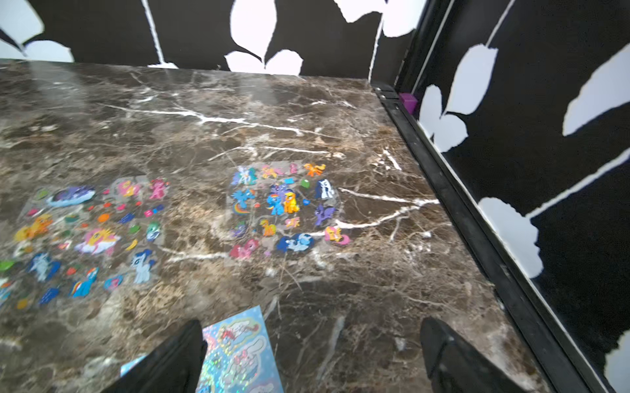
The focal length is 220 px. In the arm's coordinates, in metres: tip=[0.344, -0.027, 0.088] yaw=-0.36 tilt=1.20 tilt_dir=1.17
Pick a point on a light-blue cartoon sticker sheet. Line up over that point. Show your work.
Light-blue cartoon sticker sheet: pixel (239, 369)
Where the gripper would land: (301, 358)
Gap right in the image ≈ -0.040 m
Gap up in the image ≈ -0.005 m
Image right, in the arm's axes = (cos(yaw), sin(yaw)) = (cos(-0.36), sin(-0.36)) = (0.936, -0.352)
Image up, in the arm's axes = (-sin(yaw), cos(yaw)) = (0.352, 0.936)
Move = gap right · image right + gap up · image up = -0.040 · (0.936, -0.352) + (-0.005) · (0.352, 0.936) = (-0.039, 0.009) m
Goal = tip + move = (0.344, -0.027) + (-0.039, 0.009) = (0.305, -0.018) m
Distance to move = √((-0.039)² + 0.009²) = 0.040 m
Already lined up (within 0.02 m)? 0.040 ≥ 0.02, so no
